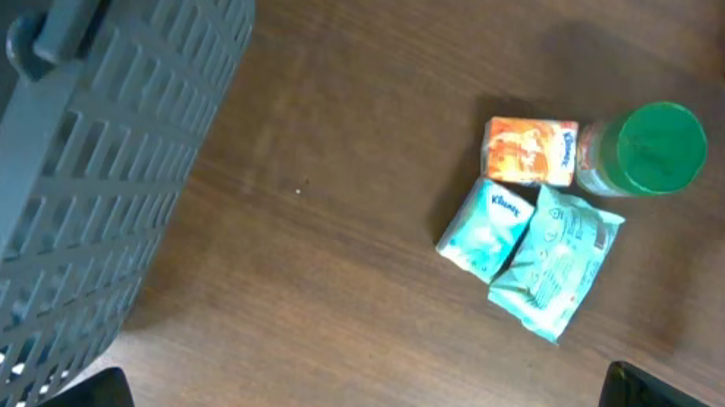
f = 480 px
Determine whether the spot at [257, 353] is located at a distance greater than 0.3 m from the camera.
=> yes
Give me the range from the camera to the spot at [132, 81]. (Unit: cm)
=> 22.2 cm
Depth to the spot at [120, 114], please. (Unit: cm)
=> 22.6 cm
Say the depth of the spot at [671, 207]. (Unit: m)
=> 0.421 m
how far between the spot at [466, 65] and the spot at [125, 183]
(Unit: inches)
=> 11.5 in
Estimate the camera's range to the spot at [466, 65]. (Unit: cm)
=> 42.1 cm
